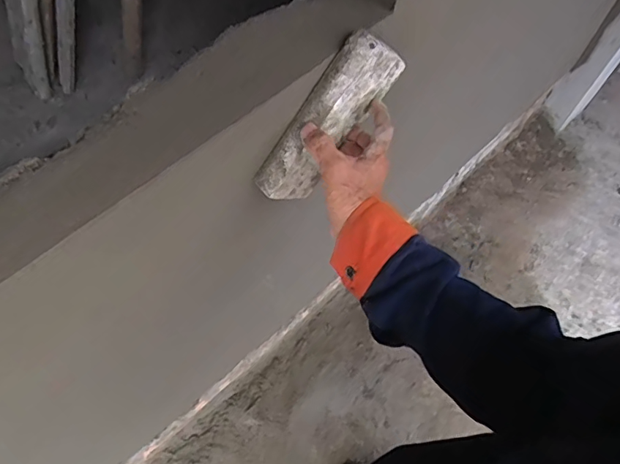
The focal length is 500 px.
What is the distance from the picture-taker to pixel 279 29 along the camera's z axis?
519 millimetres

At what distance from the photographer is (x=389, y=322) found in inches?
18.37

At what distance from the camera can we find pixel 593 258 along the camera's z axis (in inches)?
60.39

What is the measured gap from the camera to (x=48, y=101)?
5.766 feet

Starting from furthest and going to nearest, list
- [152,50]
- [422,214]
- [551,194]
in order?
1. [152,50]
2. [551,194]
3. [422,214]

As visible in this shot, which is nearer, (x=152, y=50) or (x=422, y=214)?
(x=422, y=214)

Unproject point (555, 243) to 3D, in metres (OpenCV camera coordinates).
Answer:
(0.766, 0.036, 1.552)

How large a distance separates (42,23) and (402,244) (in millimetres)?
1569

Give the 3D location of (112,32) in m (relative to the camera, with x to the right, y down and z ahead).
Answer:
(-0.725, -0.733, 1.824)

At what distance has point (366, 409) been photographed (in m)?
1.311

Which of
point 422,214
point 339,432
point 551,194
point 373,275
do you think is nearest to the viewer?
point 373,275

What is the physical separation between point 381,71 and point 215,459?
1.096 m

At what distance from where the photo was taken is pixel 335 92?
0.498 meters

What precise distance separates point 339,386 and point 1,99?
1494mm

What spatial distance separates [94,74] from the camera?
181.5 centimetres

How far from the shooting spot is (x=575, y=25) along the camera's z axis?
1338 millimetres

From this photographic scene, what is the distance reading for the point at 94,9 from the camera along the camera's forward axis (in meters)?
1.979

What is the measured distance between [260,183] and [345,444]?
3.114 feet

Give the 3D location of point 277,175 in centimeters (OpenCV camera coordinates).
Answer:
(-3.6, -6.1, 53.7)

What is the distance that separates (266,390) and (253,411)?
61 mm

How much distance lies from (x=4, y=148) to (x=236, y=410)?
1158 mm

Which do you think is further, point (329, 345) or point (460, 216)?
point (460, 216)
